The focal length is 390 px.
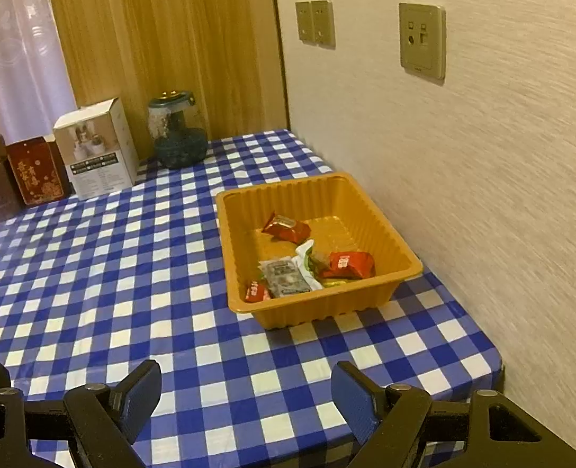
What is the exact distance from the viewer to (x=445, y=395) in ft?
1.17

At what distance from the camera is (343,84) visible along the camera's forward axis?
659mm

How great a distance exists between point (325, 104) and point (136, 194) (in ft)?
1.41

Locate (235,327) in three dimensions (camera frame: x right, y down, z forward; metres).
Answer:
(-0.061, 0.111, 0.458)

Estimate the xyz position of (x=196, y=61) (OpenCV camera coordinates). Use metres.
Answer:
(-0.208, -0.416, 0.865)

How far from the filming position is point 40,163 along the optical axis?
76.0 centimetres

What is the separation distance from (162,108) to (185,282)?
440 mm

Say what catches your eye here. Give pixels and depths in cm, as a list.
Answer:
- orange tray (400, 254): 45.6 cm

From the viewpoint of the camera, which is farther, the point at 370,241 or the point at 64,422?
the point at 370,241

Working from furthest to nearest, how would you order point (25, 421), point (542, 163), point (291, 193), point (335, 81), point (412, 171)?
point (335, 81) → point (291, 193) → point (412, 171) → point (542, 163) → point (25, 421)

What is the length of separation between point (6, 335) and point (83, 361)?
0.17 m

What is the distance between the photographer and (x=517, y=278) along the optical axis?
0.35 meters

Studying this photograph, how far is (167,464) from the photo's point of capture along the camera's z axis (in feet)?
1.01

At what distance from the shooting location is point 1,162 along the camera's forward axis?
72.8 centimetres

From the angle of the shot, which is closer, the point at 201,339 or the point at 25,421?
the point at 25,421

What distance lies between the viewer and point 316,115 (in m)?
0.83

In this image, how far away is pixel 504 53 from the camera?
30.0 cm

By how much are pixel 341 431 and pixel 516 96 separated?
349 mm
